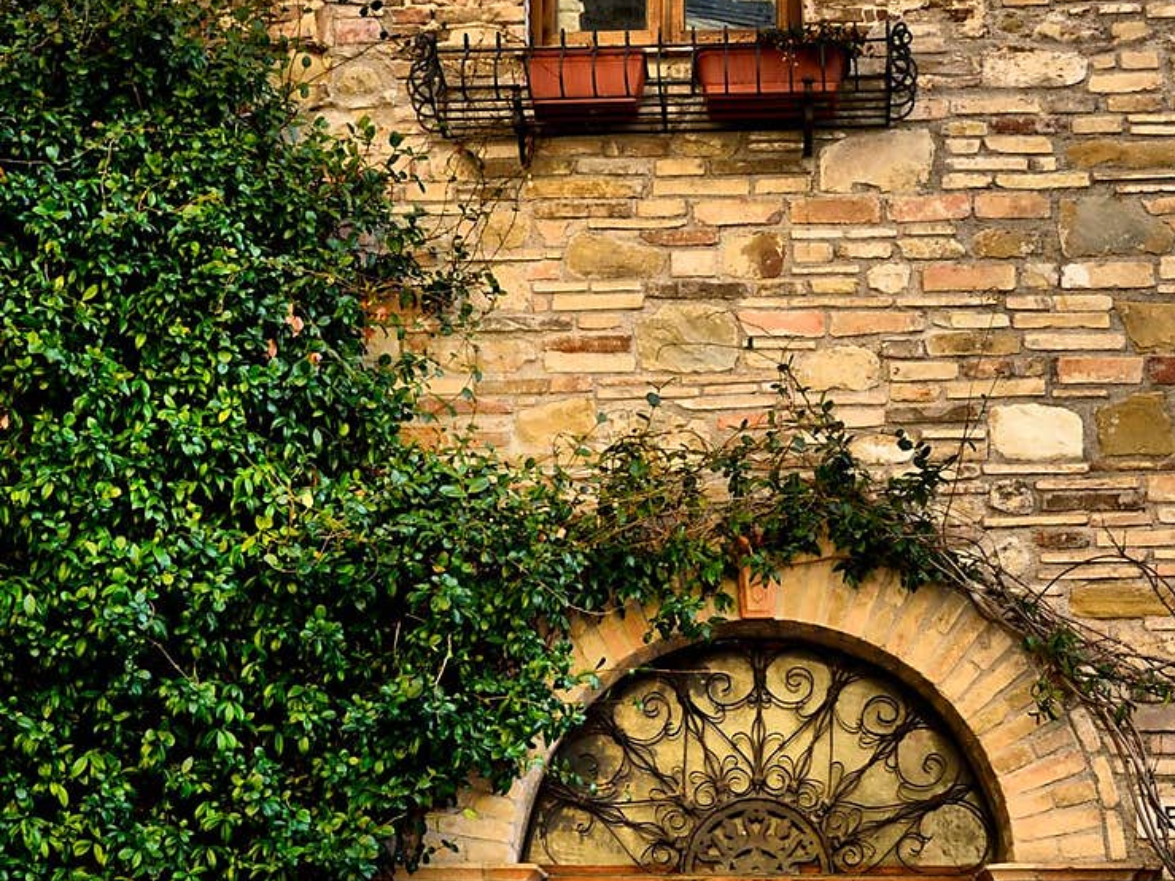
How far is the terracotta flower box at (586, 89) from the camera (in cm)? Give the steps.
Endpoints: (526, 83), (646, 83)
Real span ≈ 35.6 cm
Apparent span = 646 - 526 = 120 px
Focal length ≈ 1870 px
Distance = focal length × real span / apparent span = 1870 × 35.6 / 120 = 554.8 cm
